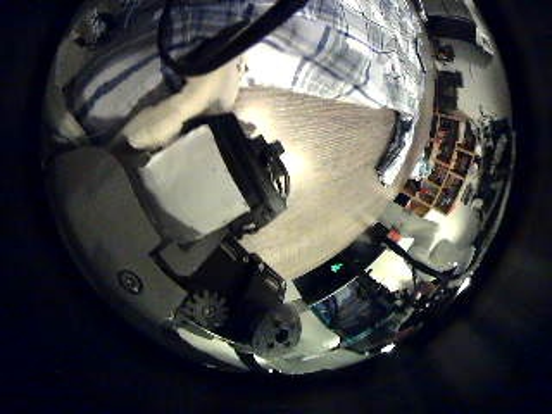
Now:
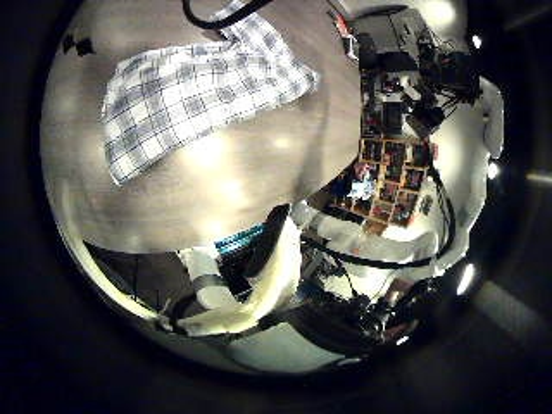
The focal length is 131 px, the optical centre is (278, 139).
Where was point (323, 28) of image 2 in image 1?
out of view
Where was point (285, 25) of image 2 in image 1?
out of view
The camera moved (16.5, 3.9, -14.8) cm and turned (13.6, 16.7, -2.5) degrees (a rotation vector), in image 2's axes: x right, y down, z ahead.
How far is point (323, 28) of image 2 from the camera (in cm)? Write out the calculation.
Same point in image 1: out of view, so can't triangulate
Depth by eye ≈ 48.7 cm
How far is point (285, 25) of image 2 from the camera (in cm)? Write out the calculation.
Same point in image 1: out of view, so can't triangulate
Depth by eye ≈ 34.5 cm
